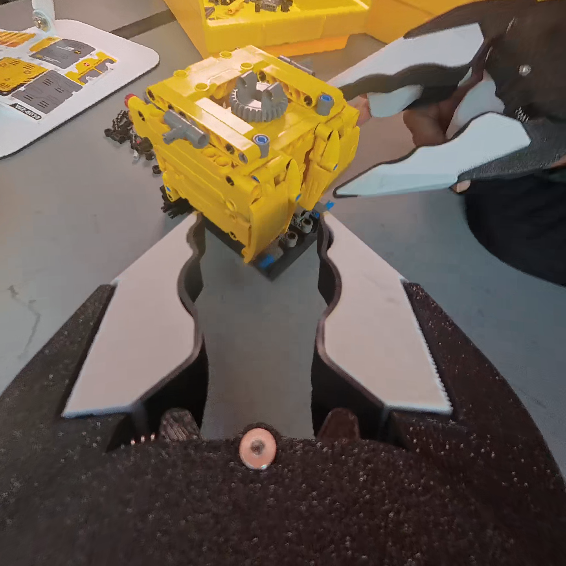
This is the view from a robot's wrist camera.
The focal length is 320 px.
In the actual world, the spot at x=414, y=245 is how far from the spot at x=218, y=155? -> 17.3 cm
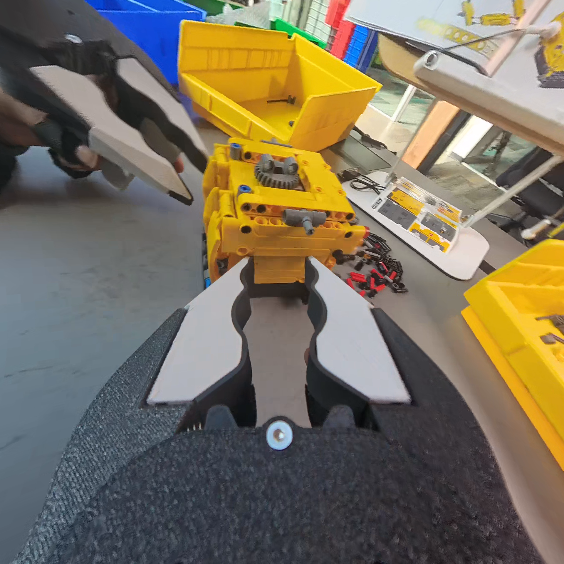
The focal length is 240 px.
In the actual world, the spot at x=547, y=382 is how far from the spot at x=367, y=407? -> 22.2 cm
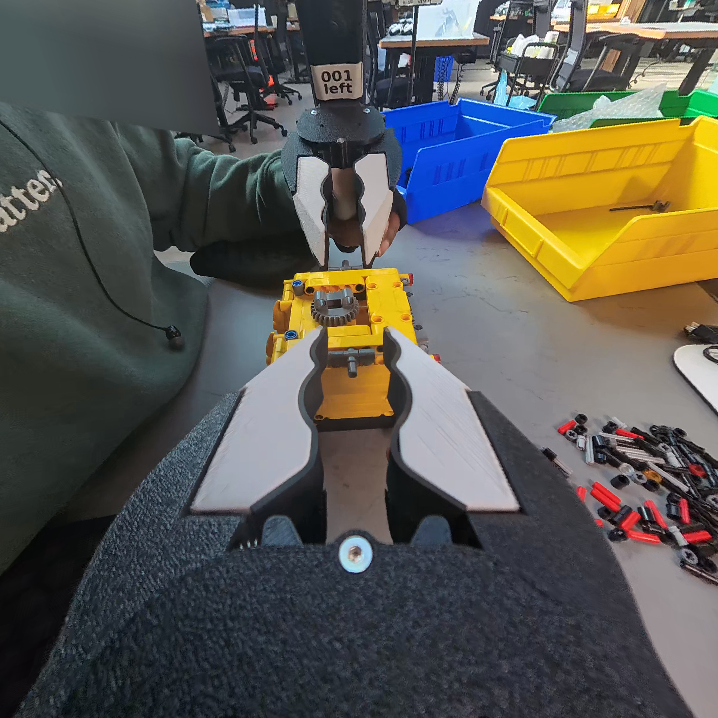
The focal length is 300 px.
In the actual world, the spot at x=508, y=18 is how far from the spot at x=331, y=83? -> 548.7 cm
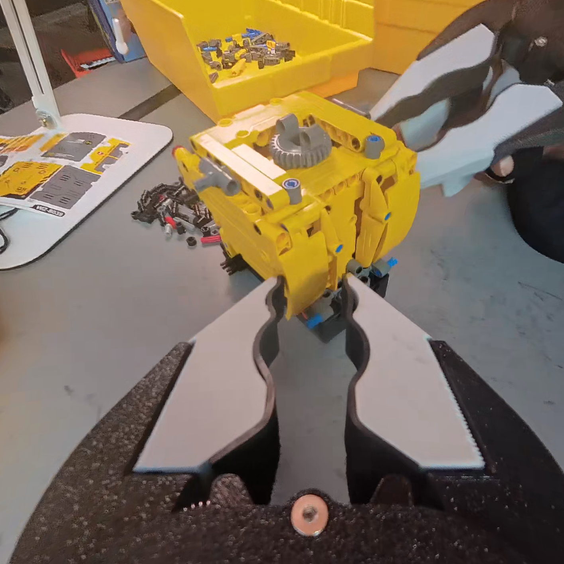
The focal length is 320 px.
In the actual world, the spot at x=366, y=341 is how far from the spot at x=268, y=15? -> 61.9 cm
